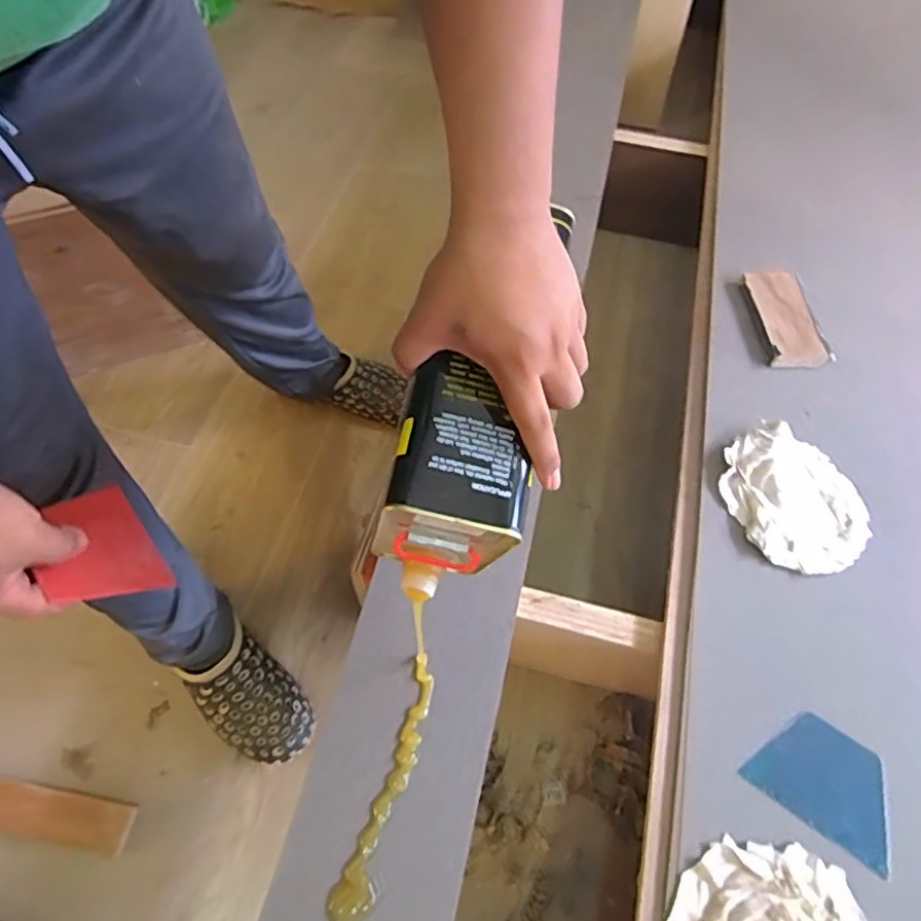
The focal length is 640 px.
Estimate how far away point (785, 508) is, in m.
0.753
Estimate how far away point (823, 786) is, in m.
0.627
